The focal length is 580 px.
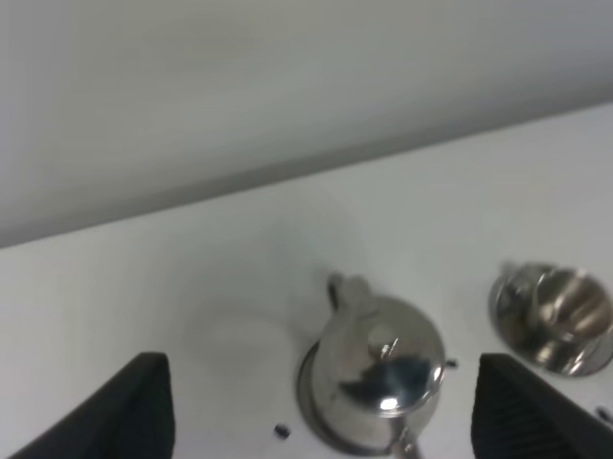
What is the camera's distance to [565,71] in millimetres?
612

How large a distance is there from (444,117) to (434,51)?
0.10 m

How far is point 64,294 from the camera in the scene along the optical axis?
45.8cm

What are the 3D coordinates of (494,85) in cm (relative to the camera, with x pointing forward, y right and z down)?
(58.9, 18.4, -14.9)

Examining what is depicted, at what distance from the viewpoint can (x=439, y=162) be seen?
535 mm

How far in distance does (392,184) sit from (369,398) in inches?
9.45

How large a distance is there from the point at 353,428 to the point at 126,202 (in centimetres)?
30.8

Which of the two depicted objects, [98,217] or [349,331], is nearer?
[349,331]

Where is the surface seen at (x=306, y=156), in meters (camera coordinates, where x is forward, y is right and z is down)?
(0.579, -0.006, -0.077)

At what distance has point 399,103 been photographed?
0.56 m

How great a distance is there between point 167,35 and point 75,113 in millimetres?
94

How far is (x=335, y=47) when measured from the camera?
467mm

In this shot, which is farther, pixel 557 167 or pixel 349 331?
pixel 557 167

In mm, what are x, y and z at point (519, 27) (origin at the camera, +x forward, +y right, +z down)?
(527, 187, -185)

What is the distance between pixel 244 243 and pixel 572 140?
32.4 cm

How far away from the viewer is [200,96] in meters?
0.46

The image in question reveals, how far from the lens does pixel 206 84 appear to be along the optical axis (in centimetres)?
45.2

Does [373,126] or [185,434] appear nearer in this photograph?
[185,434]

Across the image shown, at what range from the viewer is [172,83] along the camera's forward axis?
0.44 meters

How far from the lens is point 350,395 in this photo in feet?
1.10

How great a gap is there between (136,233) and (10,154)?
0.11m
